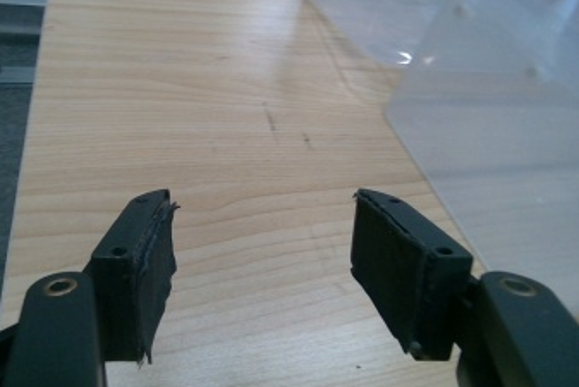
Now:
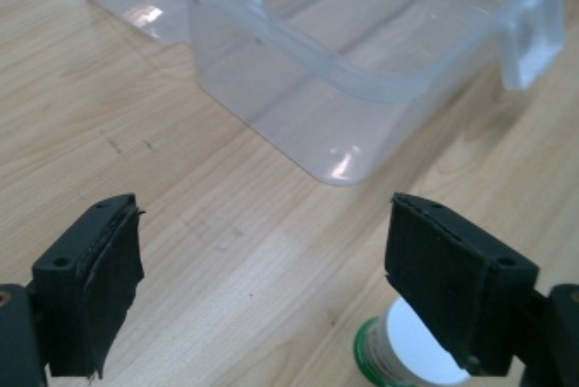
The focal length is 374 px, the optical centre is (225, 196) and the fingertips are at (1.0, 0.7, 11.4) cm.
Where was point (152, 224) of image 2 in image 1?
[274, 214]
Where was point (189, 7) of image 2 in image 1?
[436, 21]
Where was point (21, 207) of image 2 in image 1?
[150, 123]
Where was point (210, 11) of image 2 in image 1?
[470, 36]
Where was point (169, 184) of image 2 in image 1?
[311, 187]
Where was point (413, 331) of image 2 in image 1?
out of view
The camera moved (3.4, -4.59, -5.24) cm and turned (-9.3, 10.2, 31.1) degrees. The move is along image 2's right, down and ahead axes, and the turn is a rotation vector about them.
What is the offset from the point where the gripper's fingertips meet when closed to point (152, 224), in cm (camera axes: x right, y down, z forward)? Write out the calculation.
Match in image 1: (274, 214)
Lens distortion: small
Without the rotation = (274, 214) rotated by (9.3, -10.2, -31.1) degrees = (196, 146)
Shift in y = 146 - 224 = -78 px
Pixels from centre = 146 - 196 = -50 px
Depth = (focal length * move down - pixels from centre * move ahead) / shift = (374 * (-4.59) - (-50) * (-5.24)) / (-78) = (-1716.66 - 262) / (-78) = -1978.66 / (-78) = 25.4 cm
Right of the camera = (x - centre x) * depth / focal length = (152 - 225) * 25.4 / 374 = -5.0 cm
Down from the camera = (y - centre y) * depth / focal length = (224 - 196) * 25.4 / 374 = 1.9 cm
Offset = (right, down, depth) - fingertips = (-5.0, 1.9, 25.4) - (1.0, 0.7, 11.4) = (-6.0, 1.2, 14.0) cm
If I closed now, would that point be between the fingertips? no
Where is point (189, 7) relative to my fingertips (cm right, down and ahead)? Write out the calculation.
Match in image 1: (436, 21)
Lens distortion: small
Without the rotation = (436, 21) rotated by (9.3, -10.2, -31.1) degrees = (237, -118)
Shift in y = -118 - 7 = -125 px
Pixels from centre = -118 - 196 = -314 px
Depth = (focal length * move down - pixels from centre * move ahead) / shift = (374 * (-4.59) - (-314) * (-5.24)) / (-125) = (-1716.66 - 1645.36) / (-125) = -3362.02 / (-125) = 26.9 cm
Right of the camera = (x - centre x) * depth / focal length = (189 - 225) * 26.9 / 374 = -2.6 cm
Down from the camera = (y - centre y) * depth / focal length = (7 - 196) * 26.9 / 374 = -13.6 cm
Offset = (right, down, depth) - fingertips = (-2.6, -13.6, 26.9) - (1.0, 0.7, 11.4) = (-3.6, -14.3, 15.5) cm
If I closed now, would that point be between the fingertips? no
